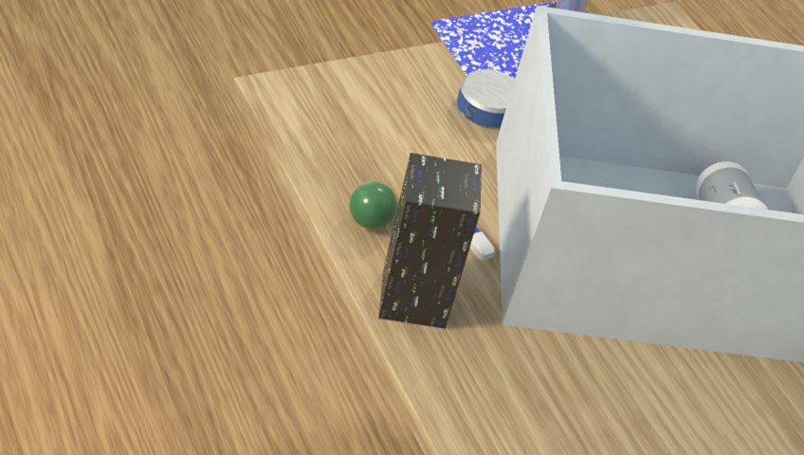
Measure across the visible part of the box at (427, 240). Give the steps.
Actual size ≈ 8.2 cm
Edges: (391, 232), (468, 250)
Apparent size = √((468 - 391)² + (250 - 232)²) = 79 px
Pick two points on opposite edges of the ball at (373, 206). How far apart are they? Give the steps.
Actual size ≈ 5.5 cm
Edges: (373, 181), (373, 228)
Apparent size = 228 - 181 = 47 px
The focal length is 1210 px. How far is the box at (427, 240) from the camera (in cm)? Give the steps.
Distance = focal length · actual size / apparent size = 1210 · 8.2 / 79 = 125.6 cm
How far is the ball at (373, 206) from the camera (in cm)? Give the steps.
Distance = focal length · actual size / apparent size = 1210 · 5.5 / 47 = 141.6 cm
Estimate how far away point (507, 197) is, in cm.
143.1
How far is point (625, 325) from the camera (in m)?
1.354
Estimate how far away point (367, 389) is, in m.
2.048
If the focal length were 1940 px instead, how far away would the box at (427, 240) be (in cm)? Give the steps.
Distance = focal length · actual size / apparent size = 1940 · 8.2 / 79 = 201.4 cm
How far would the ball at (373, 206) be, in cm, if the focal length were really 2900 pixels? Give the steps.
Distance = focal length · actual size / apparent size = 2900 · 5.5 / 47 = 339.4 cm
